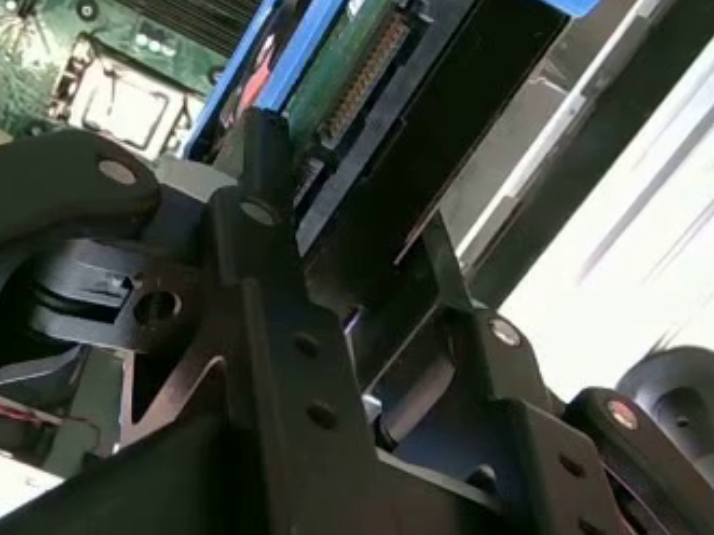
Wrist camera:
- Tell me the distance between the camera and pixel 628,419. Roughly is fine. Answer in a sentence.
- The z-distance from the camera to pixel 628,419 is 122 mm.
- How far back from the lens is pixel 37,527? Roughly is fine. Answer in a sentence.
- Pixel 37,527 sits 65 mm from the camera.
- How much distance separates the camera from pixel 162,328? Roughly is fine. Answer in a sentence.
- The distance from the camera to pixel 162,328 is 113 mm.
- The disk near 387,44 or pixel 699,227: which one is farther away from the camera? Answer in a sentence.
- In this photo, of the disk near 387,44 and pixel 699,227, the more distant one is pixel 699,227.
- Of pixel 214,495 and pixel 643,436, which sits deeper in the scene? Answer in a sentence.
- Between pixel 214,495 and pixel 643,436, the one lying at greater depth is pixel 643,436.
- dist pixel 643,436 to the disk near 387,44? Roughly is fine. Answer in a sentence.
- Pixel 643,436 and the disk near 387,44 are 67 mm apart.
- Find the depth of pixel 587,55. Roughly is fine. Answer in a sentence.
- Along the camera's viewing axis, pixel 587,55 is 308 mm out.
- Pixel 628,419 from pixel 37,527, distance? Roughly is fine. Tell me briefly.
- Straight-line distance, pixel 628,419 to pixel 37,527: 84 mm.
